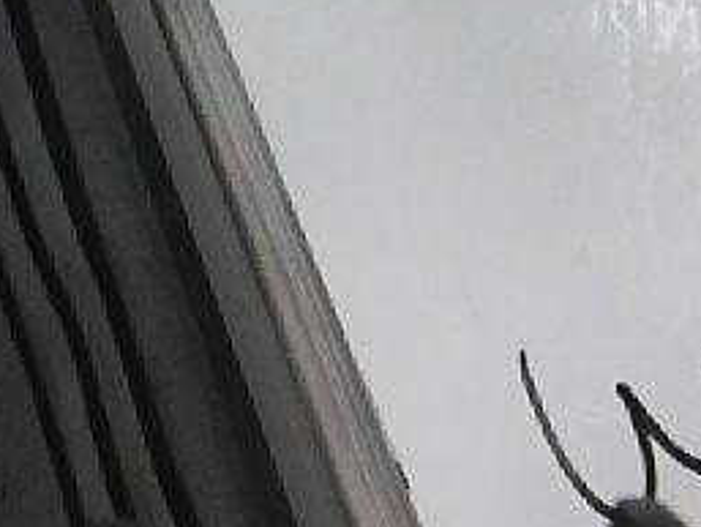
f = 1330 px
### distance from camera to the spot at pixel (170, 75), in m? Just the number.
0.467

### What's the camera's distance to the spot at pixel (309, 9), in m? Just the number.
0.442

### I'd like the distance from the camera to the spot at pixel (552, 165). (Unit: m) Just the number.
0.391

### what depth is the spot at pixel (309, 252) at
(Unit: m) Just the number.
0.418

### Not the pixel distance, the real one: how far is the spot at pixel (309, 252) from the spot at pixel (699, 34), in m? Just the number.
0.134

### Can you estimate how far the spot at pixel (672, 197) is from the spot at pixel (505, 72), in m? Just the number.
0.067

